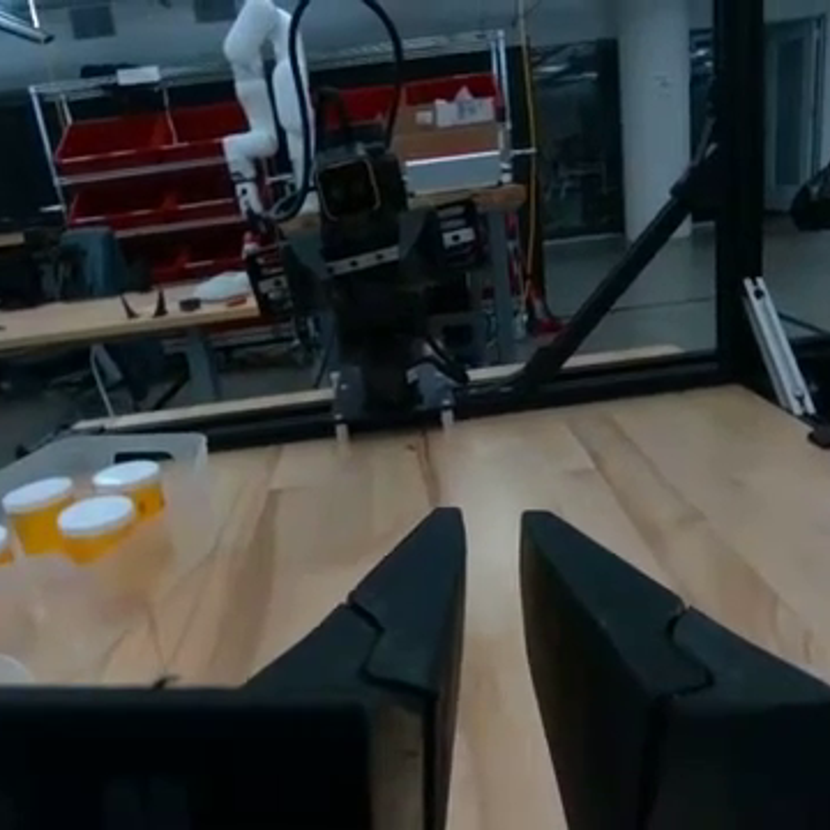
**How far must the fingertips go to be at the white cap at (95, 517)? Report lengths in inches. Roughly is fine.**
I'd put it at 16 inches.

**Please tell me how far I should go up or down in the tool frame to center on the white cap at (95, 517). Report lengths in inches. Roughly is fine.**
Shift 6 inches down.

